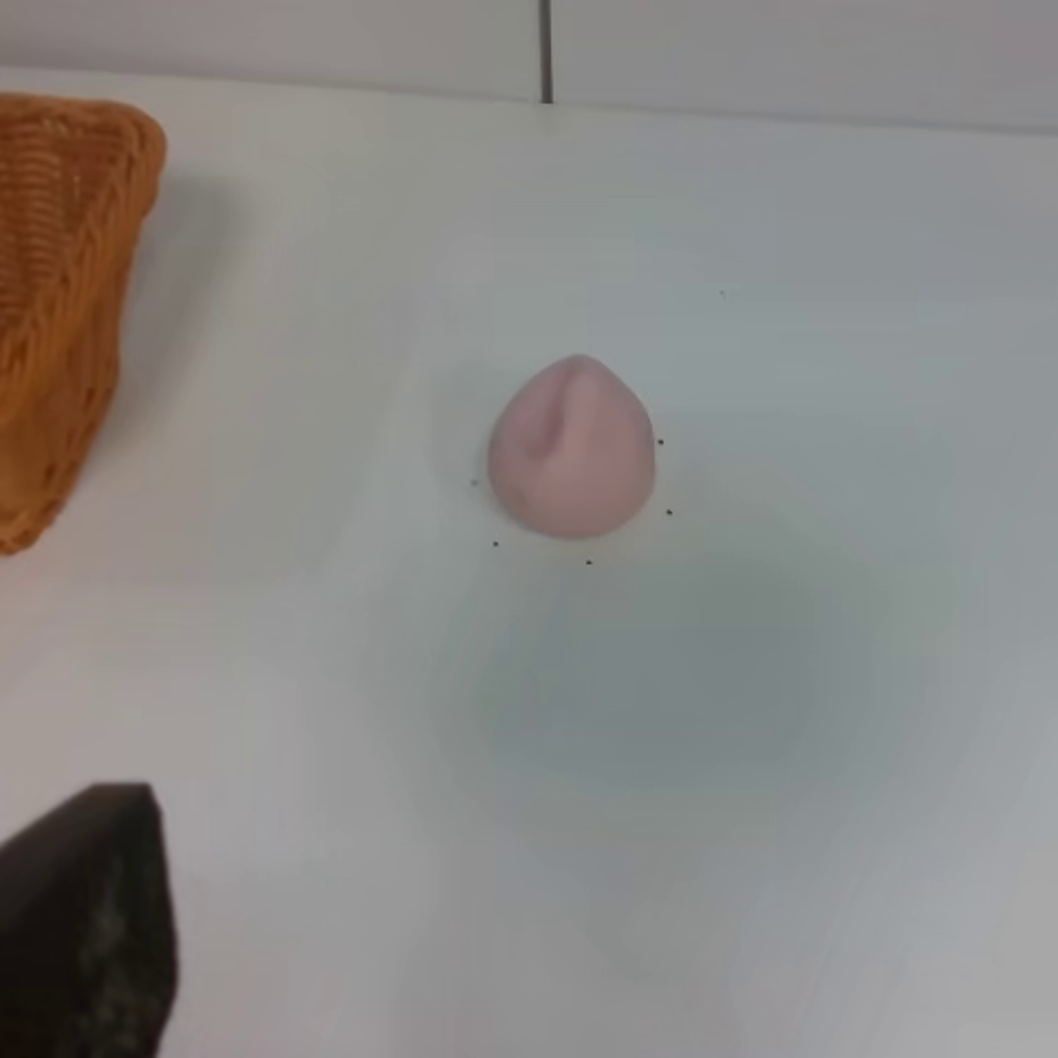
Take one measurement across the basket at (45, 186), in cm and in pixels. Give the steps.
Actual span: about 16.6 cm
Edge pixels: (47, 100), (47, 525)
Span in pixels = 525 - 100 = 425 px
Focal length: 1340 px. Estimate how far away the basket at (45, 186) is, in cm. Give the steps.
Distance = focal length * actual span / span in pixels = 1340 * 16.6 / 425 = 52.3 cm
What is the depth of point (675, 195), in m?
0.633
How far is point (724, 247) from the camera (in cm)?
60.7
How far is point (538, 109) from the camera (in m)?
0.684
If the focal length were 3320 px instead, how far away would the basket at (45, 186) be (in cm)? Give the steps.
Distance = focal length * actual span / span in pixels = 3320 * 16.6 / 425 = 129.7 cm
